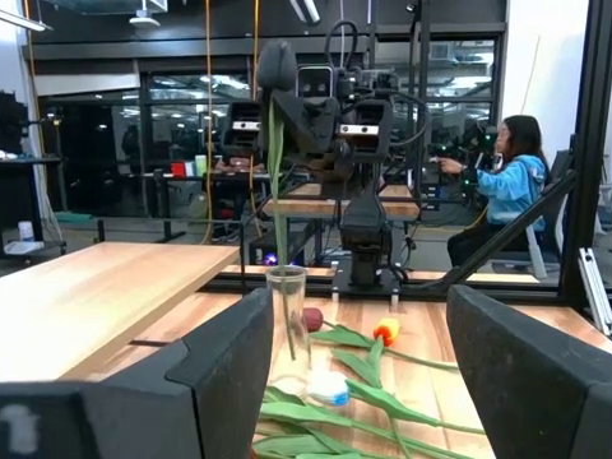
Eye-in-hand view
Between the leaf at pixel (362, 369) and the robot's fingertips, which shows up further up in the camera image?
The robot's fingertips.

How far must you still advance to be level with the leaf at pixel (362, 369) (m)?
Roughly 0.325 metres.

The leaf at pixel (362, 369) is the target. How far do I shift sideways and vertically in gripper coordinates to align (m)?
0.033 metres to the right, 0.275 metres down.

